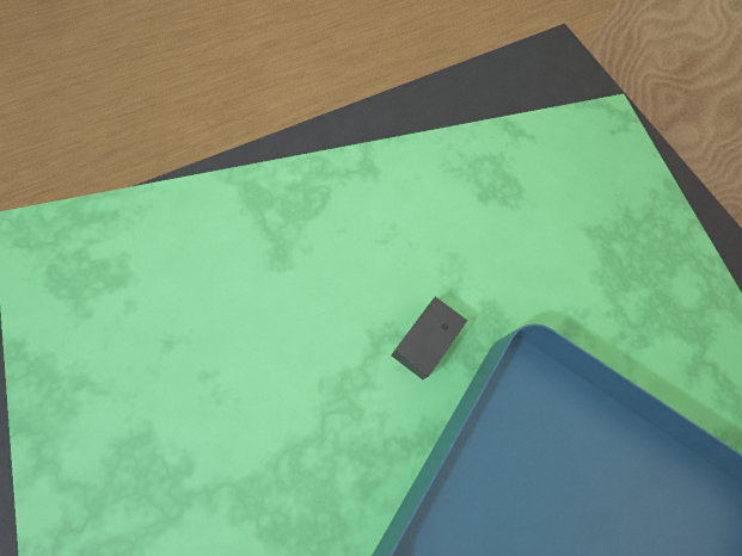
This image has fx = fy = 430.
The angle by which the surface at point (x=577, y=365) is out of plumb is 0 deg.
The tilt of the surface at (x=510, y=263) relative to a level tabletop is 0 deg.
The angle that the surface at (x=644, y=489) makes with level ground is 0 deg.
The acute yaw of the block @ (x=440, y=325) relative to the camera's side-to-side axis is 53 deg.
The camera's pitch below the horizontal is 69 deg.
